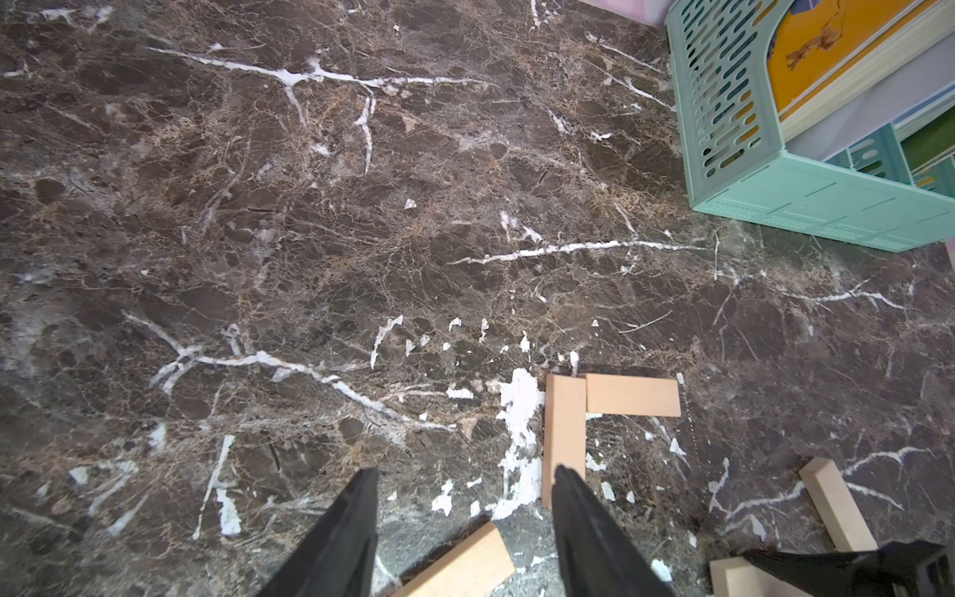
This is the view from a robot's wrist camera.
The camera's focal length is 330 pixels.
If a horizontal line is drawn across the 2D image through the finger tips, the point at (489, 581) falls below it.
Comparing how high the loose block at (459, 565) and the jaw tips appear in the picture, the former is lower.
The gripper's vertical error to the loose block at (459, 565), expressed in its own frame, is 6 inches down.
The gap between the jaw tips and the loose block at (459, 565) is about 7 inches.
